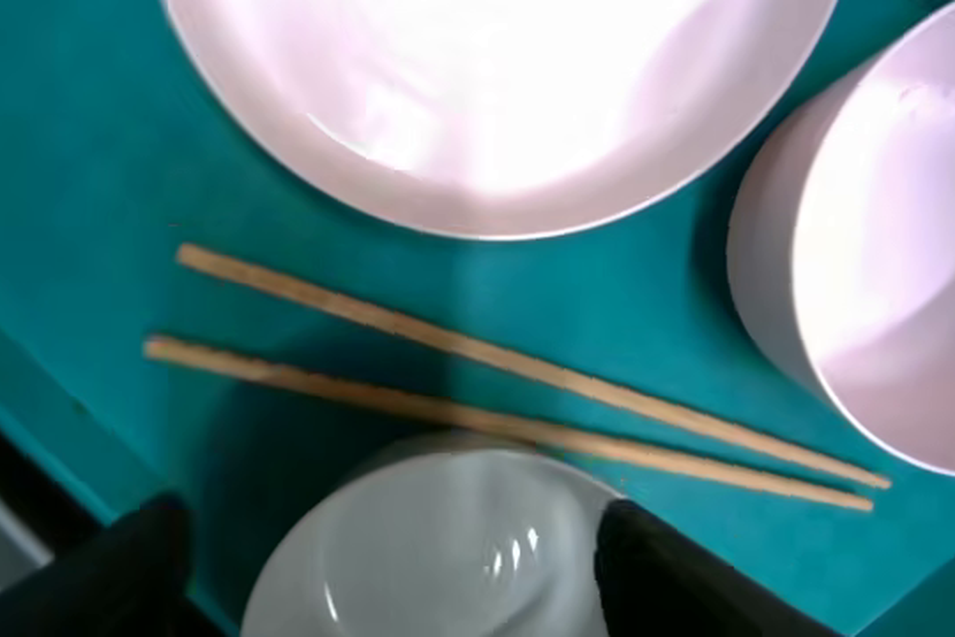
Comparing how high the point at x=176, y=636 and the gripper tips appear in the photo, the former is lower.
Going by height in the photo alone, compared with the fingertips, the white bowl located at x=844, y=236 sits higher.
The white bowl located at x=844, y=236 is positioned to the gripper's right.
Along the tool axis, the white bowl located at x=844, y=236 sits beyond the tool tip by 4.1 in.
